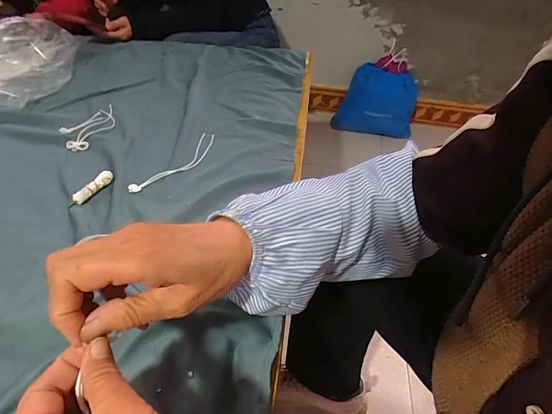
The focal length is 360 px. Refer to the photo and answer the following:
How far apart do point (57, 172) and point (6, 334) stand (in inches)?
10.93

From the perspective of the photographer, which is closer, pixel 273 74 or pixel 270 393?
pixel 270 393

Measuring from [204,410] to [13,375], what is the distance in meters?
0.172

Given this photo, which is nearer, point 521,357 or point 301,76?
point 521,357

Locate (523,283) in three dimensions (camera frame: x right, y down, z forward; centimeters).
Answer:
(15.7, 4.9, 22.7)

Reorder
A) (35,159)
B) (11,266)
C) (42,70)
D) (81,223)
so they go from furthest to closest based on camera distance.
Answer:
1. (42,70)
2. (35,159)
3. (81,223)
4. (11,266)

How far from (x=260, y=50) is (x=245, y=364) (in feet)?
2.820

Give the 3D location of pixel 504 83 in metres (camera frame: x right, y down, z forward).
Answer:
(1.000, -0.543, 1.563)

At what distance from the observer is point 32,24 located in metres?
0.805

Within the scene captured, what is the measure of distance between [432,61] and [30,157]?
1545 mm

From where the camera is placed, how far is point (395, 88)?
1.637 m

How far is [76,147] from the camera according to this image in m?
0.606

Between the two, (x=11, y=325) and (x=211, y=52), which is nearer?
(x=11, y=325)

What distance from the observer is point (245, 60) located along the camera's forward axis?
941 millimetres

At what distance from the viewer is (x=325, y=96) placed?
1.852 meters

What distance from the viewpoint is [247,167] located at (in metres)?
0.565

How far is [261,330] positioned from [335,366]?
16.50 inches

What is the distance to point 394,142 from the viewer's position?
1.782 meters

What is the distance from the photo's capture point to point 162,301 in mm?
230

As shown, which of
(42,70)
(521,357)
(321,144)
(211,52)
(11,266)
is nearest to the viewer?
(521,357)

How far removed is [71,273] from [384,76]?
165.5 centimetres

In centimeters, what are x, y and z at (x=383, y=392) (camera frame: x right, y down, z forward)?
(24.2, 41.9, 80.5)

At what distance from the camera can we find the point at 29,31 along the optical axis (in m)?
0.818
